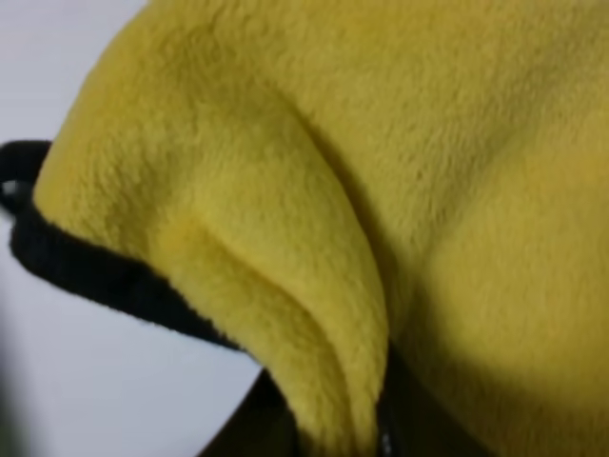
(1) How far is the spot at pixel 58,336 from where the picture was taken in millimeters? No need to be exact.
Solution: That's 169 mm.
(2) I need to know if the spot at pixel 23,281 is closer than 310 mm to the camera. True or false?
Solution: true
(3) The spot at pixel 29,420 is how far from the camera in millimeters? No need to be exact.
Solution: Roughly 171 mm.
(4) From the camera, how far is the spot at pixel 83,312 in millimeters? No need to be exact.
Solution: Roughly 168 mm.
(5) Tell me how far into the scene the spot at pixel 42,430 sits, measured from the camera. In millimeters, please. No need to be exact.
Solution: The camera is 170 mm from the spot at pixel 42,430.
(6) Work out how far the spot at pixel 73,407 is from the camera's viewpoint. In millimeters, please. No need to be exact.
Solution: 168 mm.
